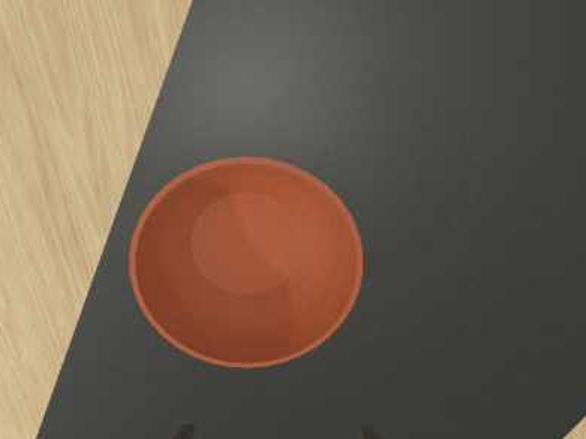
range delta the bowl @ (246, 262) minus the surface at (276, 8): 1.6 in
the surface at (138, 50) depth estimate: 9.8 in
nearer to lens (the surface at (21, 403) / the surface at (89, 209)): the surface at (89, 209)
the surface at (258, 201) camera depth: 10.8 in
lens-to-surface at (2, 231) distance: 10.7 in
direct distance the surface at (89, 209)–the bowl @ (246, 262): 3.8 in
camera-to-surface at (328, 197) distance: 9.4 in
